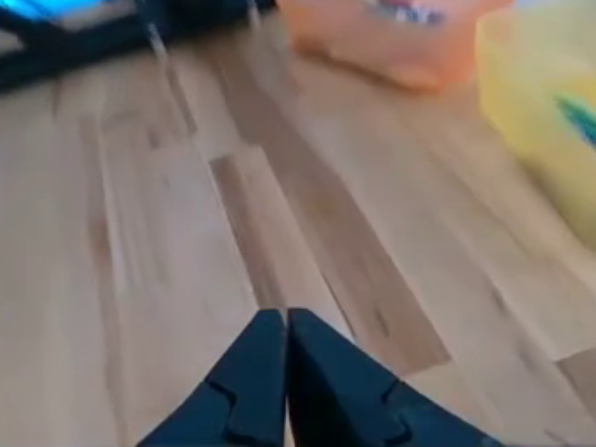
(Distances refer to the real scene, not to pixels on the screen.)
Question: Determine the distance from pixel [99, 442] to pixel [570, 103]. No need to be exact. Use a full sentence.
Answer: A straight line from pixel [99, 442] to pixel [570, 103] would be 39 cm long.

Question: How far into the scene is pixel [477, 42], counting from the camera? No need to be exact. Use a full sentence.
Answer: The distance from the camera to pixel [477, 42] is 41 cm.

Question: Pixel [111, 125] vs pixel [570, 103]: is the first one nearer the camera? Return a boolean.
Answer: false

Question: Camera distance of pixel [99, 442]? No need to be exact. Use a full sentence.
Answer: Looking through the camera, pixel [99, 442] is about 29 cm away.

Question: Pixel [317, 335] — depth? No need to be exact. Use a full sentence.
Answer: From the lens, pixel [317, 335] is about 9 cm away.

Question: Could you work out the distance between pixel [149, 310] and pixel [317, 335]? No need to be exact. Use a full sentence.
Answer: In the real scene, pixel [149, 310] and pixel [317, 335] are separated by 28 cm, point to point.

Question: Compute the norm of the vector from pixel [482, 399] to pixel [477, 42]. No need to be exact. Use a full sentence.
Answer: Pixel [482, 399] and pixel [477, 42] are 25 cm apart.

Question: Tell me the distance between the camera and pixel [482, 399]. No need to be exact. Use a full sentence.
Answer: The range from the camera to pixel [482, 399] is 29 cm.

